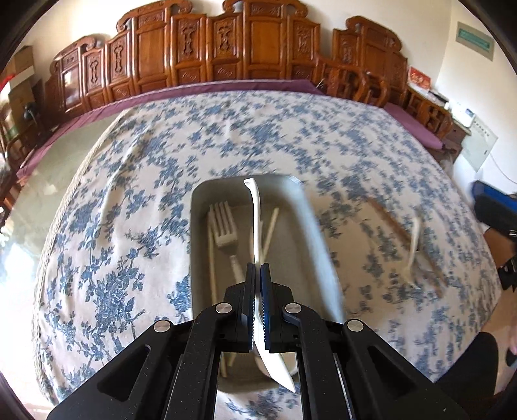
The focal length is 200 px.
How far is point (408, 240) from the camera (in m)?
0.249
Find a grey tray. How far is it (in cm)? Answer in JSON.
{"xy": [299, 258], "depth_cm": 22.6}
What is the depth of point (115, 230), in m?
0.231
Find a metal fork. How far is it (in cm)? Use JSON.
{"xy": [219, 215], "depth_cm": 24.0}
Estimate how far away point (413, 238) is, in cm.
25.0
